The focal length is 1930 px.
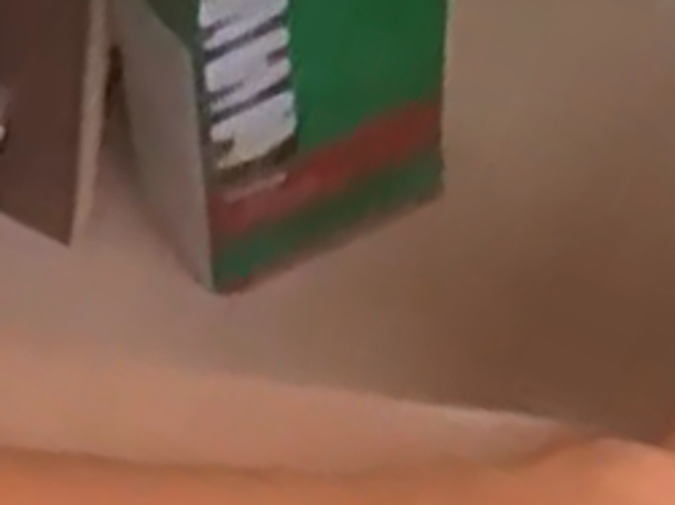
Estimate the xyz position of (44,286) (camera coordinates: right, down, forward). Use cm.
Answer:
(-16.3, 1.9, 107.1)

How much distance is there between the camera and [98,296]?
42.85 inches

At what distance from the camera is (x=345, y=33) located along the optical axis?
0.975 m

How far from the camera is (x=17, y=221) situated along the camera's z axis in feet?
3.466

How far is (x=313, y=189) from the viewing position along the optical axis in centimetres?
103.3

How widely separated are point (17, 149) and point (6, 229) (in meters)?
0.045

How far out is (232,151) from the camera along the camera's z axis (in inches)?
38.62

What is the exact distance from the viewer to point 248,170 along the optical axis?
997 millimetres

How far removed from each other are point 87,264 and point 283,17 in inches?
8.54

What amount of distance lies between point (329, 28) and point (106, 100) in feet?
0.495

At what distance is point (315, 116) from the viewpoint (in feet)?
3.287

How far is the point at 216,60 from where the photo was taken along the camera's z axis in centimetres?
93.1

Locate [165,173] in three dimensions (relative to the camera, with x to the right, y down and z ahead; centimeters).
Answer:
(-9.8, -4.5, 109.6)

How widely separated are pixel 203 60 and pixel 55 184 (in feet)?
0.562

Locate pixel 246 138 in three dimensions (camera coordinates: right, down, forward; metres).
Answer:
(-0.047, -0.058, 0.981)

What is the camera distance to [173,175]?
1.096 meters
